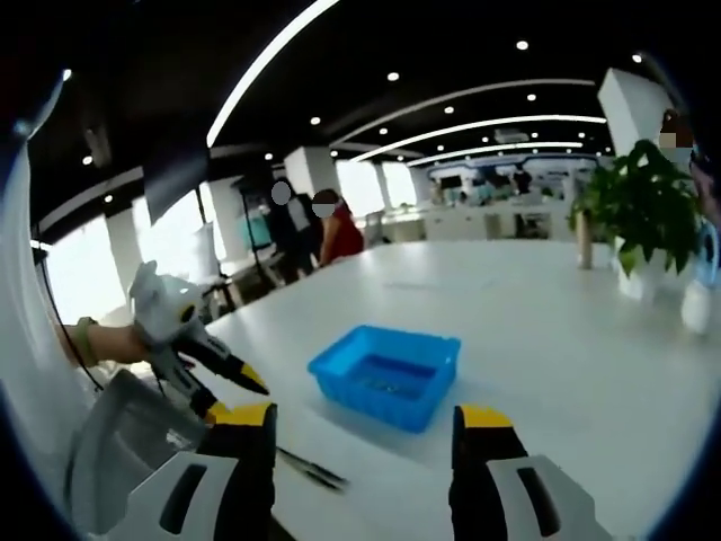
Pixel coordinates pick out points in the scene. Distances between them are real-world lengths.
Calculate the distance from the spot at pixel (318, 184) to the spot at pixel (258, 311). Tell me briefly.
Approximately 3.55 metres.
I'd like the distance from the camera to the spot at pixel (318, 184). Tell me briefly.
It's about 3.72 metres away.
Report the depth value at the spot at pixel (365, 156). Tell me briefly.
Maybe 4.72 metres.
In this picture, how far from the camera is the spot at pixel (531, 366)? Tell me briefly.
The depth is 0.26 metres.
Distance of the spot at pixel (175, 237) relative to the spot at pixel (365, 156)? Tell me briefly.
~4.15 metres
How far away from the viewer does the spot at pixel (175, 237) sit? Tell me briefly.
It's roughly 2.94 metres from the lens.
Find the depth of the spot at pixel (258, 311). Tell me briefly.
Its depth is about 0.73 metres.
